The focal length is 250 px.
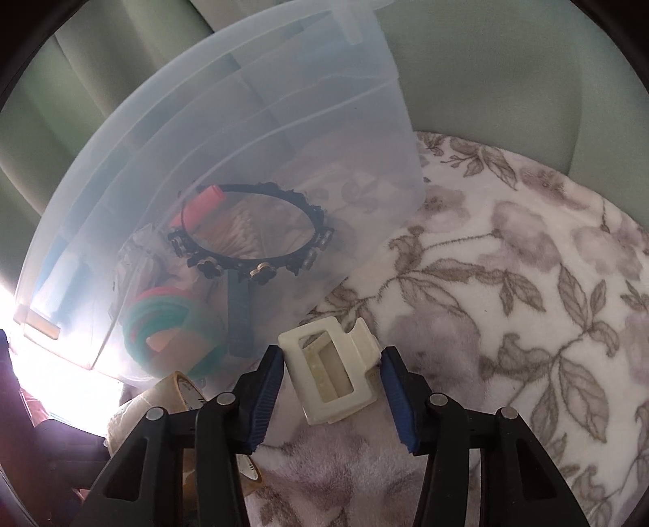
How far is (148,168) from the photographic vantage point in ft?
0.279

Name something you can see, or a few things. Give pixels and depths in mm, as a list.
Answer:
- translucent plastic storage tub (252, 134): 109 mm
- floral fleece blanket (507, 284): 95 mm

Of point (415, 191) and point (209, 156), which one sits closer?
point (209, 156)

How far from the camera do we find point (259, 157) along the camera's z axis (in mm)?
120

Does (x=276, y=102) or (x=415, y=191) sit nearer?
(x=276, y=102)

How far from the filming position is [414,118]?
22.5cm

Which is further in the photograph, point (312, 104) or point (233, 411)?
point (312, 104)

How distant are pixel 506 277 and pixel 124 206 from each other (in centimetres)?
18.8

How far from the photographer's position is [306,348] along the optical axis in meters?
0.114

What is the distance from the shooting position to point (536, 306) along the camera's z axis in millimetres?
83

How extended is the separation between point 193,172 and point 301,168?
0.065 metres

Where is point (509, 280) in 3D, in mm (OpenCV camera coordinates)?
(87, -2, 96)

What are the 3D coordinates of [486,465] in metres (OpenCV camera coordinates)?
(0.050, 0.057, 0.051)

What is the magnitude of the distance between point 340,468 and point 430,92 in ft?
1.046

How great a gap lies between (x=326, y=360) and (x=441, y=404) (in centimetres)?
5.8

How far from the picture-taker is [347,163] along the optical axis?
0.156 meters

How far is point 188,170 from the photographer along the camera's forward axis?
0.327ft

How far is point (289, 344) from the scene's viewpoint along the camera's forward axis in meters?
0.116
